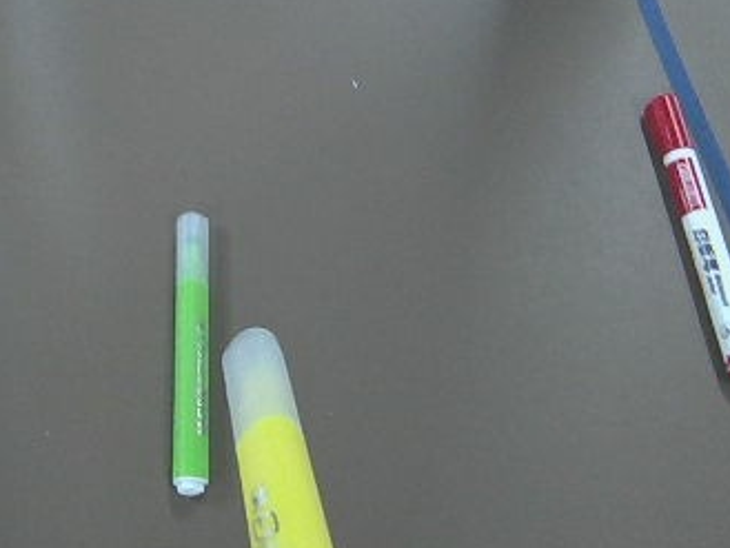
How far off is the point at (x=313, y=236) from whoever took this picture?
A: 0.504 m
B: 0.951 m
A
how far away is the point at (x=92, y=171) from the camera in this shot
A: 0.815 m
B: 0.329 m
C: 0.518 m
C
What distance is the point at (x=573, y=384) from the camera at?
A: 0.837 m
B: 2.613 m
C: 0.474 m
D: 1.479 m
C
